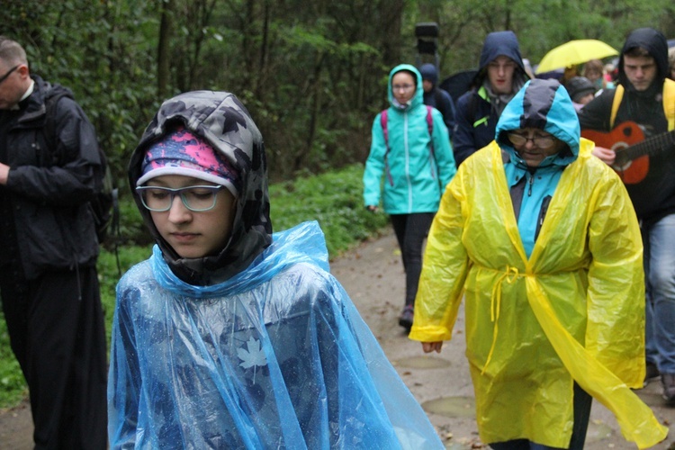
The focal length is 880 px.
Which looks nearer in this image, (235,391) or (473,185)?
(235,391)

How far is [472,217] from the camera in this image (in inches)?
159

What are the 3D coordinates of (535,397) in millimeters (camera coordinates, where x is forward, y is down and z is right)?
(4008, 788, 907)

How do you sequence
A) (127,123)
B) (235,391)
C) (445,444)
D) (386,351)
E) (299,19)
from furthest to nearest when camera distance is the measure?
(299,19), (127,123), (386,351), (445,444), (235,391)

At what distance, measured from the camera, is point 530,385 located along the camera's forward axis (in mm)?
4047

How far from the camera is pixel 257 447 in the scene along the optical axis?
2.30 m

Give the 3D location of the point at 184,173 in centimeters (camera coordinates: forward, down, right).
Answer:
(223, -13, -39)

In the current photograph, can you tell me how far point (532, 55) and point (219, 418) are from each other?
2543 centimetres

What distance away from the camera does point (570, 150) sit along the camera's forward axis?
391 cm

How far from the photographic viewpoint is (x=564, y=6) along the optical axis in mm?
22250

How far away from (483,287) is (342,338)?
1821mm

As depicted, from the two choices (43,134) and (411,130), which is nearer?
(43,134)

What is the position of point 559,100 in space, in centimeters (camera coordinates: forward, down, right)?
(387, -55, 98)

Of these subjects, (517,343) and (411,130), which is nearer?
(517,343)

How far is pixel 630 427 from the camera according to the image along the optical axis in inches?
149

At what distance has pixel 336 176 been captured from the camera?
616 inches

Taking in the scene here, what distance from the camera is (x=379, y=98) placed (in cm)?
2125

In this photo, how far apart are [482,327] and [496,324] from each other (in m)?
0.09

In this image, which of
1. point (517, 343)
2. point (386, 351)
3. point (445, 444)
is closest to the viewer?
point (517, 343)

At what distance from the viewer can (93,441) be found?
4.76 meters

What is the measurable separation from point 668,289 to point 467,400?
60.6 inches

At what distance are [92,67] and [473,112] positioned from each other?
435 cm

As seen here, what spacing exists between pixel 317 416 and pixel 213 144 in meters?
0.77
